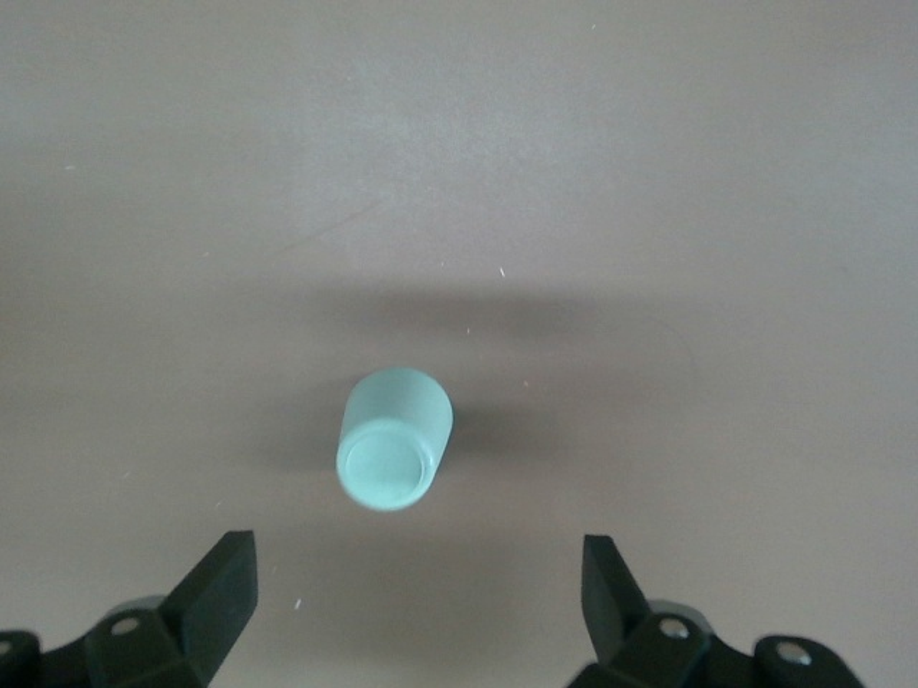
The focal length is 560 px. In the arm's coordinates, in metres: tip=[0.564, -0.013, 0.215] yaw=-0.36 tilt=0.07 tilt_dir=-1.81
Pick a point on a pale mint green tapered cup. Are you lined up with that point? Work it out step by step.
Pale mint green tapered cup: at (396, 426)
Spot straight below the gripper: (440, 371)
Offset right in the image ≈ -0.023 m
Offset up in the image ≈ -0.012 m
Image right, in the arm's axes = (cos(yaw), sin(yaw)) = (cos(-0.36), sin(-0.36)) = (0.936, -0.352)
Image up, in the arm's axes = (-sin(yaw), cos(yaw)) = (0.352, 0.936)
Move = offset right × image right + offset up × image up = -0.023 × (0.936, -0.352) + (-0.012) × (0.352, 0.936) = (-0.026, -0.003) m
New position = tip + move = (0.564, -0.013) + (-0.026, -0.003) = (0.538, -0.016) m
Distance to move = √((-0.026)² + (-0.003)²) = 0.026 m
Lined up (within 0.02 m)? 0.026 ≥ 0.02, so no
